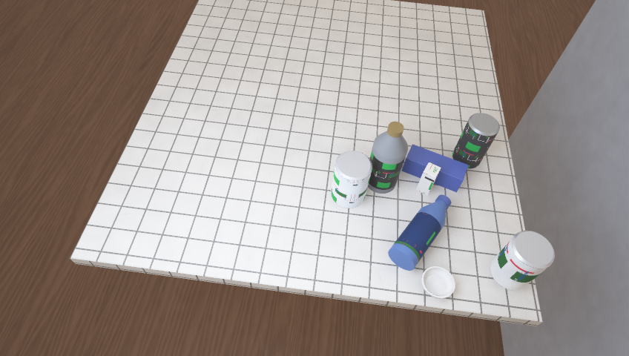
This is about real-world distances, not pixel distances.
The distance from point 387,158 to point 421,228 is 6 inches.
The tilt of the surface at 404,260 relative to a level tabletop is 90 degrees.
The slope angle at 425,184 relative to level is 90 degrees.
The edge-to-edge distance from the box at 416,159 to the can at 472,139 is 1 inch.
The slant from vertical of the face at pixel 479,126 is 88 degrees.
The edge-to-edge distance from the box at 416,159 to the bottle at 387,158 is 1 inch.
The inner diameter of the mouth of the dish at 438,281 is 2 inches.
